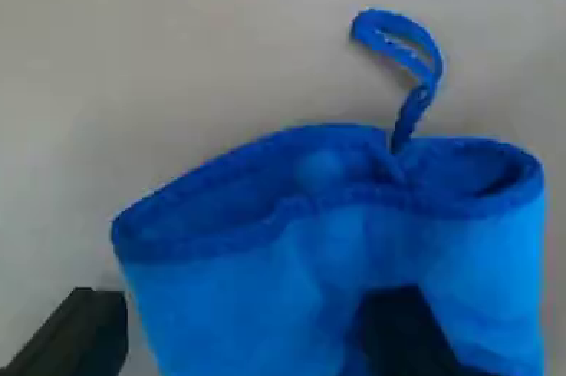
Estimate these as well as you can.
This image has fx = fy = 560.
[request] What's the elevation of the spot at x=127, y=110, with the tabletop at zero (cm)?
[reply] Its height is 0.0 centimetres.
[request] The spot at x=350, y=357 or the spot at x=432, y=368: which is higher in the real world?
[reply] The spot at x=432, y=368 is higher.
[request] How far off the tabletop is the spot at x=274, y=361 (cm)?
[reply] It's 3.6 centimetres up.
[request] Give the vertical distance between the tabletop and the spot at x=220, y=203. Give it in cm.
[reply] It's 2.1 centimetres up.
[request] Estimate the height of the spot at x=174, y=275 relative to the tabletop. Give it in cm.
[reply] It's 4.1 centimetres up.
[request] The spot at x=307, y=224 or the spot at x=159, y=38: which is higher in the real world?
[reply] It's the spot at x=307, y=224.
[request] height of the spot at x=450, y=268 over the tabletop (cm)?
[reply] Its height is 3.5 centimetres.
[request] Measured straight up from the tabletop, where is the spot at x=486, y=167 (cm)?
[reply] Its height is 1.7 centimetres.
